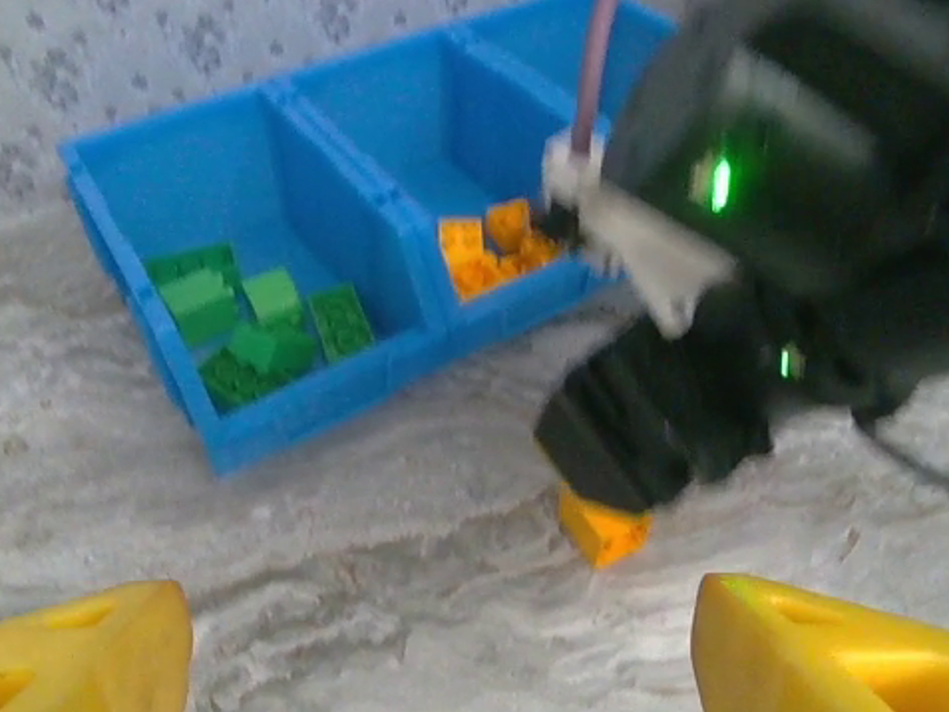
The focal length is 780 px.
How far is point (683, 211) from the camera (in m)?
0.188
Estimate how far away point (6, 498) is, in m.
0.453
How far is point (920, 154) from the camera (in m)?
0.172
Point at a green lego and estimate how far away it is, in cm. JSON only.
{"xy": [341, 317], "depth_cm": 51.6}
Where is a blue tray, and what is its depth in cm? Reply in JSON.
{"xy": [327, 168], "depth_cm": 49.5}
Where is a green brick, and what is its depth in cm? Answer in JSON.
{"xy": [269, 291], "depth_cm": 52.4}
